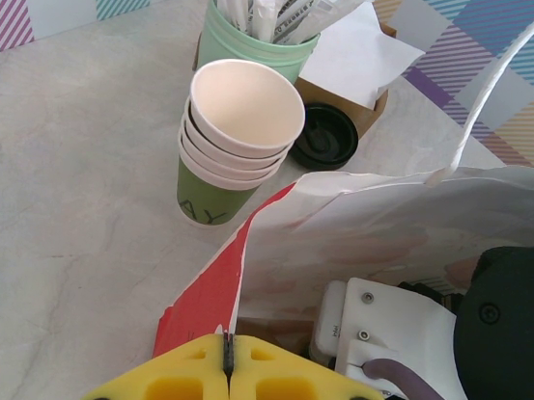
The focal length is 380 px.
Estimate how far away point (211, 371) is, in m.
0.073
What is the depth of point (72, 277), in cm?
33.9
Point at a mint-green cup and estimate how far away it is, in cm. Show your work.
Position in the image: (223, 41)
Edges: (203, 31), (302, 67)
Span in the image = √((302 - 203)² + (67 - 31)²) = 105 px
Actual span ≈ 9.8 cm
Distance = focal length × actual span / span in the image = 380 × 9.8 / 105 = 35.5 cm
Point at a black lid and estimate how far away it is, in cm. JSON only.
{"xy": [325, 145], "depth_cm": 47.5}
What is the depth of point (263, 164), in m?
0.283
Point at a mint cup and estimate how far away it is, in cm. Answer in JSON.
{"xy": [210, 199], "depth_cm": 33.3}
